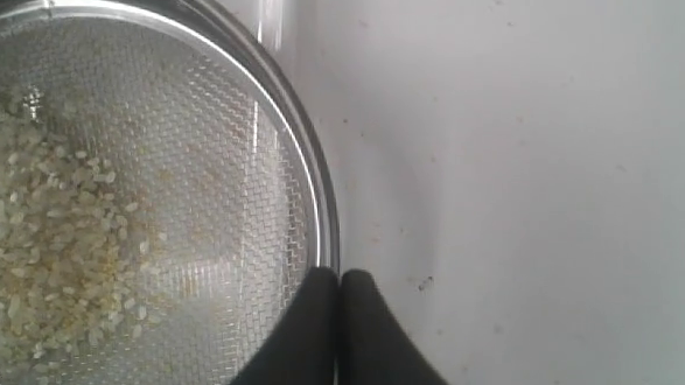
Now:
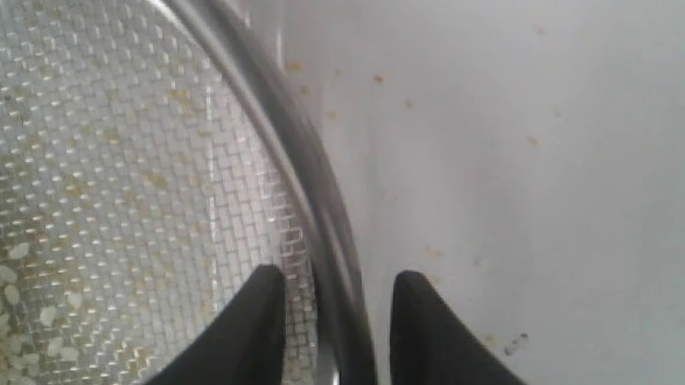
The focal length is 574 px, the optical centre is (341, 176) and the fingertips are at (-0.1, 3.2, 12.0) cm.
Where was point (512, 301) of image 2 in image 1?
[423, 256]
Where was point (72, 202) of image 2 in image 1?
[159, 183]
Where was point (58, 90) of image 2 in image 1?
[161, 117]
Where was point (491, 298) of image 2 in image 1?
[410, 253]
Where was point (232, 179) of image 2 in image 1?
[256, 172]
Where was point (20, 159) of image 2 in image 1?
[132, 158]
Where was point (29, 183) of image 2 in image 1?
[135, 172]
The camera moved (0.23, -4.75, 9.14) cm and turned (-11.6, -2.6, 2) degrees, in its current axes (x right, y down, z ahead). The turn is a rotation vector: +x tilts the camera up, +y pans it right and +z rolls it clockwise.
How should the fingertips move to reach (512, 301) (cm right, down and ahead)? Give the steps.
Match in image 1: (423, 256)
Lens distortion: small
Without the rotation = (423, 256) rotated by (11.6, 2.6, -2) degrees = (450, 136)
Disparity in y = 136 − 301 = -165 px
Pixels from centre = 136 − 176 = -40 px
Depth = (focal length × move down − pixels from centre × move ahead) / disparity = (574 × (-4.75) − (-40) × 9.14) / (-165) = (-2726.5 − (-365.6)) / (-165) = -2360.9 / (-165) = 14.3 cm
Right of the camera = (x − centre x) × depth / focal length = (512 − 341) × 14.3 / 574 = 4.3 cm
Down from the camera = (y − centre y) × depth / focal length = (301 − 176) × 14.3 / 574 = 3.1 cm
Offset = (right, down, depth) − fingertips = (4.3, 3.1, 14.3) − (-0.1, 3.2, 12.0) = (4.4, -0.1, 2.3) cm
If I closed now, would that point be between the fingertips? no
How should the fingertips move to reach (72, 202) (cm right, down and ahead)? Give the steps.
Match in image 1: (159, 183)
Lens distortion: small
Without the rotation = (159, 183) rotated by (11.6, 2.6, -2) degrees = (183, 72)
Disparity in y = 72 − 202 = -130 px
Pixels from centre = 72 − 176 = -104 px
Depth = (focal length × move down − pixels from centre × move ahead) / disparity = (574 × (-4.75) − (-104) × 9.14) / (-130) = (-2726.5 − (-950.56)) / (-130) = -1775.94 / (-130) = 13.7 cm
Right of the camera = (x − centre x) × depth / focal length = (72 − 341) × 13.7 / 574 = -6.4 cm
Down from the camera = (y − centre y) × depth / focal length = (202 − 176) × 13.7 / 574 = 0.6 cm
Offset = (right, down, depth) − fingertips = (-6.4, 0.6, 13.7) − (-0.1, 3.2, 12.0) = (-6.3, -2.6, 1.7) cm
If I closed now, would that point be between the fingertips? no
